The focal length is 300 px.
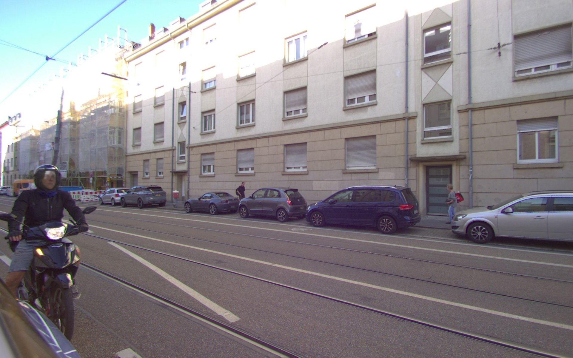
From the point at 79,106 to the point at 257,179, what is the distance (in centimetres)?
3097

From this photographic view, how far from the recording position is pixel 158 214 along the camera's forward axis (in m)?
17.5

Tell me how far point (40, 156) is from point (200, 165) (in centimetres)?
3621

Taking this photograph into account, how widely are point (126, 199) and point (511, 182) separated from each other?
23.4 metres

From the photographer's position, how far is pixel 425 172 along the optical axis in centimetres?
1341

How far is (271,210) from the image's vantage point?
1369cm

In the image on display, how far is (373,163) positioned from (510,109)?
18.9 feet

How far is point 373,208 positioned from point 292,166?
26.4ft

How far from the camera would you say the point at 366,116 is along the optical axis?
49.0ft

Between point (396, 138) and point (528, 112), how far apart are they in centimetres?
482

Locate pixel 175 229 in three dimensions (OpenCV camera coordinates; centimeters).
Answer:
(-374, 176, 1050)

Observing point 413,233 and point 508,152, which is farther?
point 508,152

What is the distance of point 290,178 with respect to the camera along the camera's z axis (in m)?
17.8

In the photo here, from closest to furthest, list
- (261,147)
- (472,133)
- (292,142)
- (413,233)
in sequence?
(413,233), (472,133), (292,142), (261,147)

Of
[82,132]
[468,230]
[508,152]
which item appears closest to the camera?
[468,230]

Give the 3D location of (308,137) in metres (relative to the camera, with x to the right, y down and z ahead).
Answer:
(1.50, -2.26, 17.10)

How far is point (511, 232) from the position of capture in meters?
8.23

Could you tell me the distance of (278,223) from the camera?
13494 millimetres

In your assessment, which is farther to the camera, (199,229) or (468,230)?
(199,229)

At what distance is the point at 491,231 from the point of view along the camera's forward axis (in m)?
8.52

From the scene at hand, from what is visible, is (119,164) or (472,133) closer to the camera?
(472,133)

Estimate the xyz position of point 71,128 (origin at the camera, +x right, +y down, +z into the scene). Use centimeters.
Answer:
(-2826, -646, 4003)

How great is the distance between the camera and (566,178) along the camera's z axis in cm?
1039
